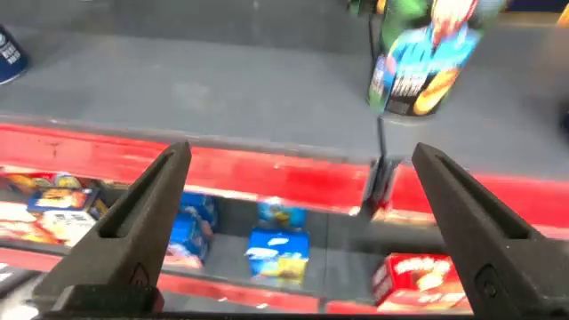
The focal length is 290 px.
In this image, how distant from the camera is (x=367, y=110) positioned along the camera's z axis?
0.251m

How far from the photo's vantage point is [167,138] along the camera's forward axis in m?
0.237

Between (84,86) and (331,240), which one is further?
(331,240)

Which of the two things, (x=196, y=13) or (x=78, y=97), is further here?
(x=196, y=13)

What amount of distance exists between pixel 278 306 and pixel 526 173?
50.9cm

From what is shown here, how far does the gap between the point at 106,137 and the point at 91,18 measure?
0.218 m

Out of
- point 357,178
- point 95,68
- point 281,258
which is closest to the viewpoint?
point 357,178

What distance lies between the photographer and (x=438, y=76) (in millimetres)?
207

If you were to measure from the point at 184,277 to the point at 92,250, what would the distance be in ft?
1.794

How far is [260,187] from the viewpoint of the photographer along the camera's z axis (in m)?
0.239

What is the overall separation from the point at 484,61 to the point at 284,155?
0.236 m

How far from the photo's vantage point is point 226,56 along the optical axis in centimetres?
30.7

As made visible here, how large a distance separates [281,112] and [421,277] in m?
0.371

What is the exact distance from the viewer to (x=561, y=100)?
0.254 meters

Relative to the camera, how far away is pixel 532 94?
0.261 m

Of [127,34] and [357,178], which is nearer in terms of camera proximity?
[357,178]

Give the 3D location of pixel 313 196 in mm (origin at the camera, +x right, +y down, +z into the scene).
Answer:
(25, 30, 236)

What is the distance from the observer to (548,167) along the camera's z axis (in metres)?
0.210

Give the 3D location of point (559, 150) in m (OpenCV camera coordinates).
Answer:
(0.211, -0.007, 0.219)

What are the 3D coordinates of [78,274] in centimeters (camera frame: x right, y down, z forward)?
(-4.6, 2.6, 6.5)

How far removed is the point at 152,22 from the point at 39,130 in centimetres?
18.4

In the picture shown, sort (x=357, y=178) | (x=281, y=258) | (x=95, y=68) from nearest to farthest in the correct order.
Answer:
1. (x=357, y=178)
2. (x=95, y=68)
3. (x=281, y=258)

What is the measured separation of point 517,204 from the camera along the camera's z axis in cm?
21.4
